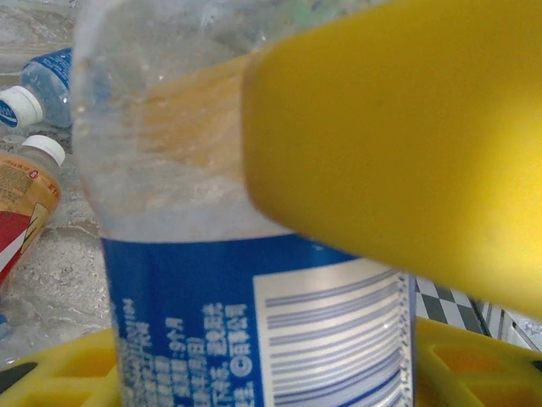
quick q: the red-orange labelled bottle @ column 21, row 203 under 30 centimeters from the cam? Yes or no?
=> yes
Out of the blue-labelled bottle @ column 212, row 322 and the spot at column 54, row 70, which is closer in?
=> blue-labelled bottle @ column 212, row 322
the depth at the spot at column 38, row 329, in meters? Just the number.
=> 0.227
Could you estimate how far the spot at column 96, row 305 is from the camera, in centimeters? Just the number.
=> 25.5
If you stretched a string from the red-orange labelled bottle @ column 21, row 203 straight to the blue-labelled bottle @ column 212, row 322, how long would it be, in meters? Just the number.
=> 0.230
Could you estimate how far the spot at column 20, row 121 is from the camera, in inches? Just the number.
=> 10.6
